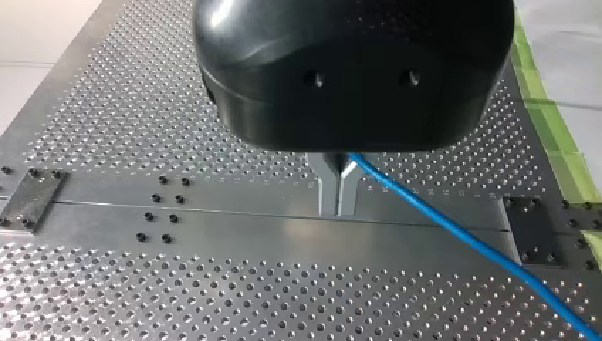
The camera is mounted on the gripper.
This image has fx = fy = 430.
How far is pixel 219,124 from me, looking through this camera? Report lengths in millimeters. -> About 651 millimeters.
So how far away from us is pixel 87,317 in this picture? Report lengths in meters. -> The depth is 0.452 meters.
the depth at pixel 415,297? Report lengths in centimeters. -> Approximately 47.7 centimeters.
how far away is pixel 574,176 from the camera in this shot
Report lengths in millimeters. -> It's 596 millimeters away.
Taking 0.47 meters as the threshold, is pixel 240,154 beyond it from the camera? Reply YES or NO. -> YES
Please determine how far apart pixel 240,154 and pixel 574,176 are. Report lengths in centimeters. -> Just about 46.3 centimeters.
